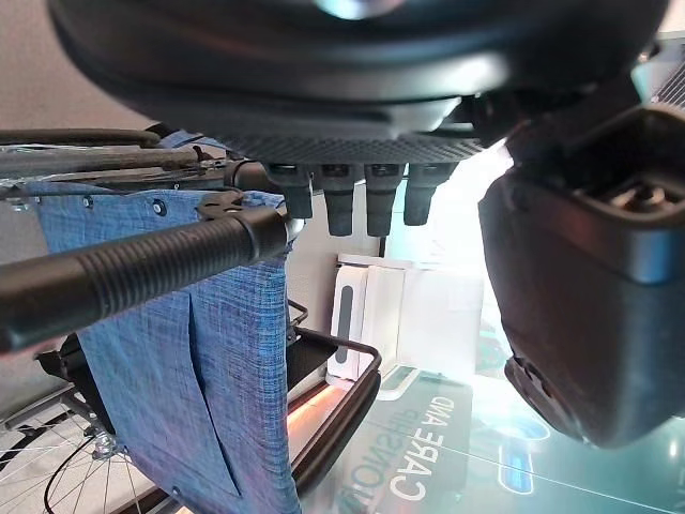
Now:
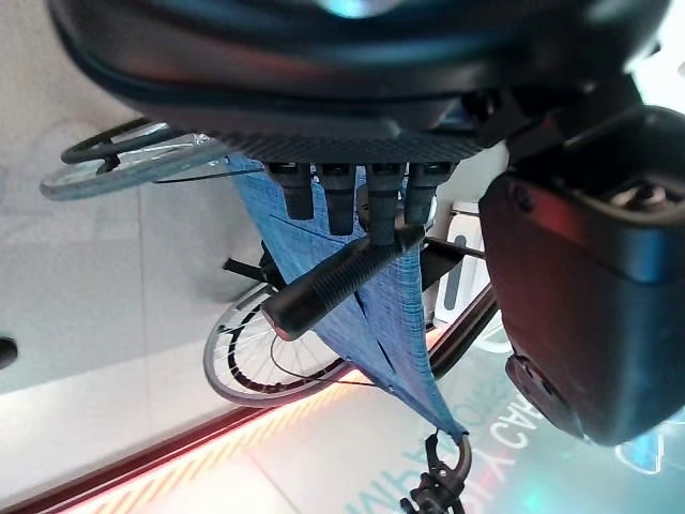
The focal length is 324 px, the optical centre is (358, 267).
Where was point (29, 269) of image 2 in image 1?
out of view
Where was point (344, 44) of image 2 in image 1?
on the gripper
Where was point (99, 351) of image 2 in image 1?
out of view
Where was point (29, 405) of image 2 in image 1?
out of view
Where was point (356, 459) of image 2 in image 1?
out of view
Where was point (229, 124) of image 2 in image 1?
on the gripper
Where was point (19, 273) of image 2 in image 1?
out of view
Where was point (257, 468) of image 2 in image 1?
out of view
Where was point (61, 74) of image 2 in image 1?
out of view
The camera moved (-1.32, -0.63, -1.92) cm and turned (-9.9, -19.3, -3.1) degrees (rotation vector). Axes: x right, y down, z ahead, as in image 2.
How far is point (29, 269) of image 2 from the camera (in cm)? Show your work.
Match in image 1: out of view, so can't triangulate
Depth by eye ≈ 64.1 cm
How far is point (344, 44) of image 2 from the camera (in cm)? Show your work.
Match in image 1: it moves with the camera, so can't triangulate
Depth by eye ≈ 4.4 cm
